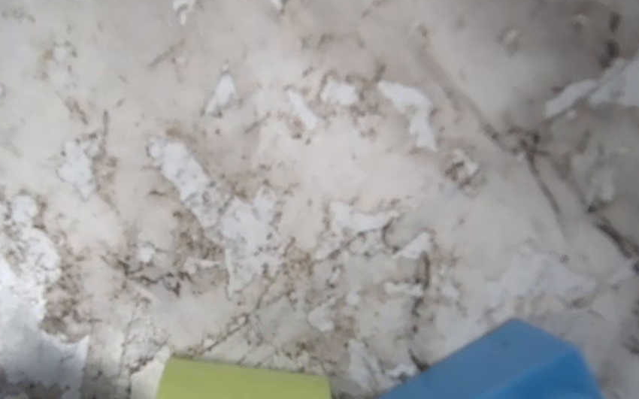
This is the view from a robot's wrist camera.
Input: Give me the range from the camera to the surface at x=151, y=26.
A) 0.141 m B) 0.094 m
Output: B
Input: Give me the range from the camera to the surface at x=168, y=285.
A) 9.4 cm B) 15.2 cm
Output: A
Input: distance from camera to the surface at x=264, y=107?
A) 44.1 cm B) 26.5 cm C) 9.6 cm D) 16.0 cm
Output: C
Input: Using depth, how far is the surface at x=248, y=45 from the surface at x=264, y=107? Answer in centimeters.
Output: 1.1 cm
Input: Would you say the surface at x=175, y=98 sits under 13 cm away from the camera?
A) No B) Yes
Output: B
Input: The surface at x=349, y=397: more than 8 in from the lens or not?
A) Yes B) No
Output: B
